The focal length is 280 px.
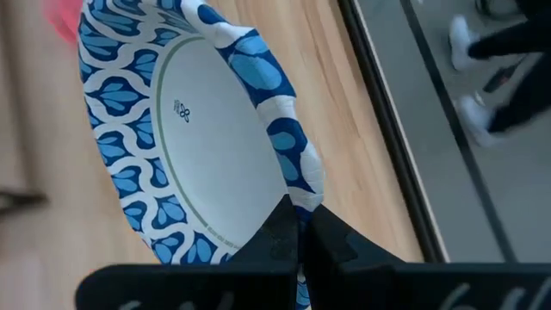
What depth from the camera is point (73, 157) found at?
0.349 m

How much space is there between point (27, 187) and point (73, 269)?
0.112 meters

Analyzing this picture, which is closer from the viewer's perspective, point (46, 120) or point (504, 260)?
point (46, 120)

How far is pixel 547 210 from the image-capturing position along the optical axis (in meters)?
1.499

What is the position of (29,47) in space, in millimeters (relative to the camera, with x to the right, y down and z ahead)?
(-328, -147, 373)

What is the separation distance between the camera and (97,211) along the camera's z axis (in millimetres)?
339

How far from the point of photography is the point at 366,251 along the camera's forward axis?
0.206ft

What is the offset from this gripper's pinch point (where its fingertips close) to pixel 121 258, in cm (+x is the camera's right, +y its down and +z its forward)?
(-19.1, 10.3, 22.2)

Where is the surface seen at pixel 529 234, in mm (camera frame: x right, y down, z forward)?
(1334, 405, 1441)

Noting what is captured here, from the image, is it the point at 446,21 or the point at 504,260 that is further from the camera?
the point at 446,21

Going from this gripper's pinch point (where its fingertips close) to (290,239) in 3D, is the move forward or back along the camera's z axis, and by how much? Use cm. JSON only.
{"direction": "back", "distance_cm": 4.1}

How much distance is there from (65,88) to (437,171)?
155.2 centimetres

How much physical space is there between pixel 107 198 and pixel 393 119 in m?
0.420

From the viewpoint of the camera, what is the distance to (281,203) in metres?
0.095

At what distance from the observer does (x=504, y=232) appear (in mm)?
1416

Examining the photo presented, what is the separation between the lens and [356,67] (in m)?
0.465

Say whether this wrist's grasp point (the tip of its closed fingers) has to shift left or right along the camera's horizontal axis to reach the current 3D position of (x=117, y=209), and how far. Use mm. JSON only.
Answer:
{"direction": "left", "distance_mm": 203}

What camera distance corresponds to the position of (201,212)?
0.175 m

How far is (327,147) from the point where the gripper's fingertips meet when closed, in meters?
0.318

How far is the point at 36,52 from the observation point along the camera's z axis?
373mm

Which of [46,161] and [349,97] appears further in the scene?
[349,97]

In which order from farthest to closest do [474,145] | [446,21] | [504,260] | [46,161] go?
[446,21] → [474,145] → [504,260] → [46,161]

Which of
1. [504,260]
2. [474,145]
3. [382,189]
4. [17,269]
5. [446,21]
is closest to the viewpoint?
[17,269]

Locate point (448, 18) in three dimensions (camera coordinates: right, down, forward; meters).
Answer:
(1.074, -0.849, 1.694)

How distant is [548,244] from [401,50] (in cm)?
128.3

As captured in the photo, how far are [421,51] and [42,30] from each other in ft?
5.723

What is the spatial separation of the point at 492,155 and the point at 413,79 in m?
0.596
